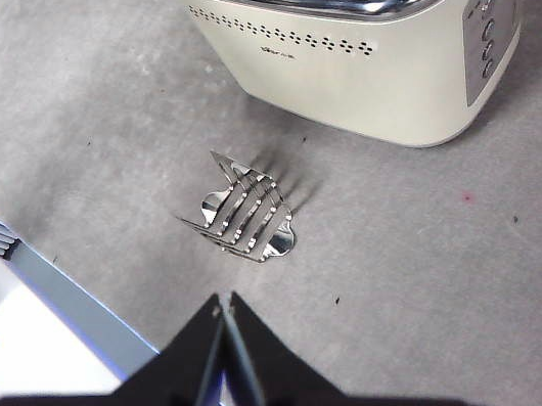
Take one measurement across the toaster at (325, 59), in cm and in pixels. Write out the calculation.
True span ~ 23.9 cm
Endpoints: (221, 59), (509, 59)
Span in pixels = 509 - 221 = 288 px
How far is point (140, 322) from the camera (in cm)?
47.6
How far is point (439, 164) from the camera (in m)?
0.394
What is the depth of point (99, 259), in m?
0.532
